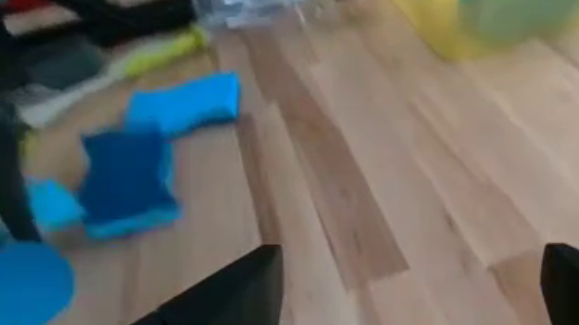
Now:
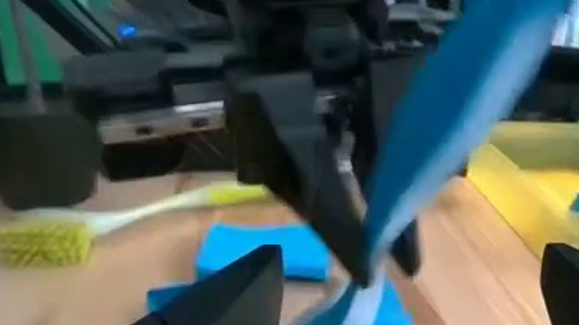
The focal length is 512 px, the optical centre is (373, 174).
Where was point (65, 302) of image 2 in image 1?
hidden
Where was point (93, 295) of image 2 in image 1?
[45, 177]
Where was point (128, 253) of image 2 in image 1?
[67, 135]
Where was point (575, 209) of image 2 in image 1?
out of view
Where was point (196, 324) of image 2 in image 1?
on the gripper
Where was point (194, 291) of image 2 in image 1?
on the gripper
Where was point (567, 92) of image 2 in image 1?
out of view
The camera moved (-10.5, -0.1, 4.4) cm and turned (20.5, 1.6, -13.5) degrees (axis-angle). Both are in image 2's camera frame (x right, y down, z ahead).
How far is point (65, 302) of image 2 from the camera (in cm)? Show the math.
Same point in image 1: hidden, so can't triangulate
Depth ≈ 36.8 cm
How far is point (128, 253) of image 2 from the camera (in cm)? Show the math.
Same point in image 1: (67, 135)
Lens distortion: small
With the camera's turn undone = (67, 135) rotated by (-20.5, -1.6, 13.5) degrees = (40, 245)
Shift in x = 40 − 128 = -88 px
Pixels from centre = 40 − 373 = -333 px
Depth = (focal length × move right − pixels from centre × move ahead) / shift = (512 × (-10.5) − (-333) × 4.4) / (-88) = (-5376 − (-1465.2)) / (-88) = -3910.8 / (-88) = 44.4 cm
